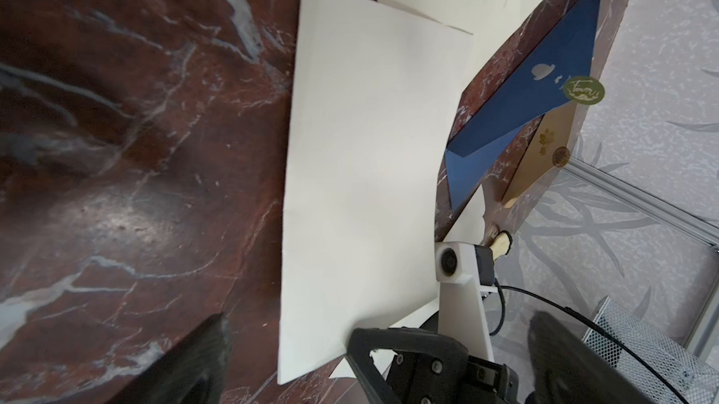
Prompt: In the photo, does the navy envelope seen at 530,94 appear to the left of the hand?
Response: Nope.

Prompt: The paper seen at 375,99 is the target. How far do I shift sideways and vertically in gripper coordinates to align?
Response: 0.1 centimeters left, 4.3 centimeters up.

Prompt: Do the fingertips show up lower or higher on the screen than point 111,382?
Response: Higher.

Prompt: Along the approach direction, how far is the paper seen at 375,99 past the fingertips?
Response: About 9.2 centimeters.

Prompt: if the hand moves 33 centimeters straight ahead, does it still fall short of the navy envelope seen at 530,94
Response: Nope.

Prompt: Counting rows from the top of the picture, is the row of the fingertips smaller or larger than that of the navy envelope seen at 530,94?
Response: Larger.

